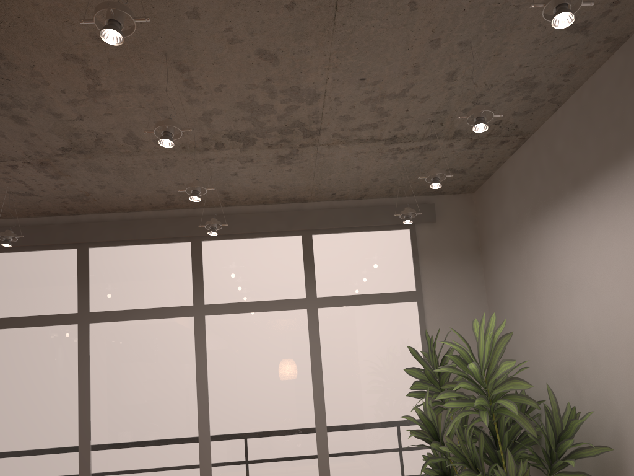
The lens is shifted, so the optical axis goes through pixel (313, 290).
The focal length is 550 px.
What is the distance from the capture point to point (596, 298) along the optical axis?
330 centimetres

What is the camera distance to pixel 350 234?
16.7 feet

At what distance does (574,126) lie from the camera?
3.42 m

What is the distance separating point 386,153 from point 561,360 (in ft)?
6.37

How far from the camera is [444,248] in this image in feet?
16.8

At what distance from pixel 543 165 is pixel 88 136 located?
3.08m

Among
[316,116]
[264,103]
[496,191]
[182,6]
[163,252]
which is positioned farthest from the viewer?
[163,252]

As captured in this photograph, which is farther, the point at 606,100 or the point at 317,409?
the point at 317,409

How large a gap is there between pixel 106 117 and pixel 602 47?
282 cm

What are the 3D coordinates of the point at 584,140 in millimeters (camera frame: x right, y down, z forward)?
(1650, -916, 3324)

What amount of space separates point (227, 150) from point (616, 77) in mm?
2427

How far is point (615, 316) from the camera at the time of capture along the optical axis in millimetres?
3129

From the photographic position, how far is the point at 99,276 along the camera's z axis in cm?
493

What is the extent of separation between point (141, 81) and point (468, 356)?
244 centimetres

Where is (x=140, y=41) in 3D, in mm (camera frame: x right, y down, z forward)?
(-814, -1178, 2585)

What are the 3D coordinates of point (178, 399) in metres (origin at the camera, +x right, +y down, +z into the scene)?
(-1.18, 0.95, 4.79)

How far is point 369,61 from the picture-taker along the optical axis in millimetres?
2884

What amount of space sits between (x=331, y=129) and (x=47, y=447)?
3.56 m

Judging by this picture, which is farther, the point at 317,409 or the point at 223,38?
the point at 317,409

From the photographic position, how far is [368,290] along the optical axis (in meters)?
5.02

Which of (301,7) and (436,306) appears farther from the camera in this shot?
(436,306)

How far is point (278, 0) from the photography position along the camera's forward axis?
7.78 feet

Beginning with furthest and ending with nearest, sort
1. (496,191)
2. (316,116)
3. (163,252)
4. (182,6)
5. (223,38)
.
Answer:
(163,252)
(496,191)
(316,116)
(223,38)
(182,6)
